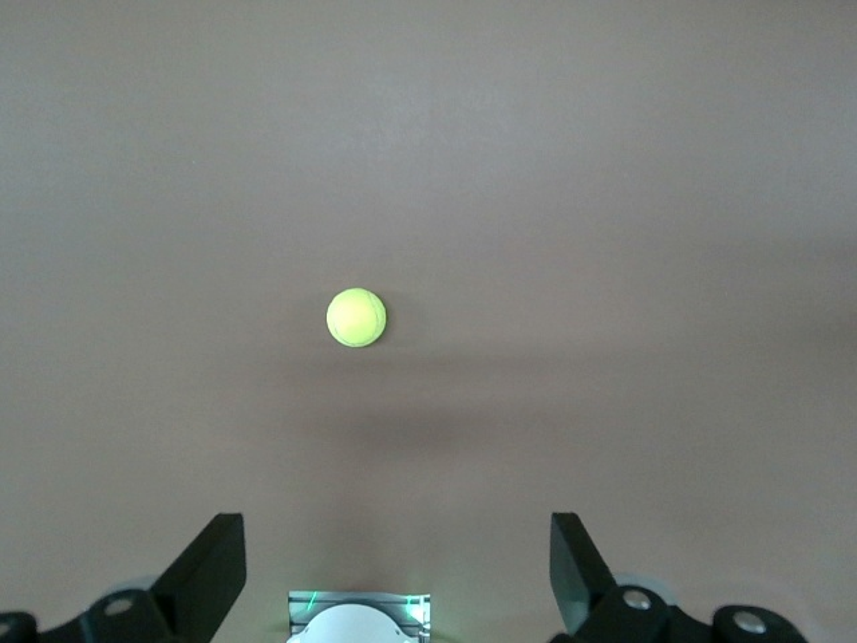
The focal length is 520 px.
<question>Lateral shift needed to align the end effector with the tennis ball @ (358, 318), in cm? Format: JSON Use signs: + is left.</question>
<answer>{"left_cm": 7.3}</answer>
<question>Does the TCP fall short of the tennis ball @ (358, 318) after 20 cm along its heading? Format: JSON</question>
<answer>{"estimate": true}</answer>
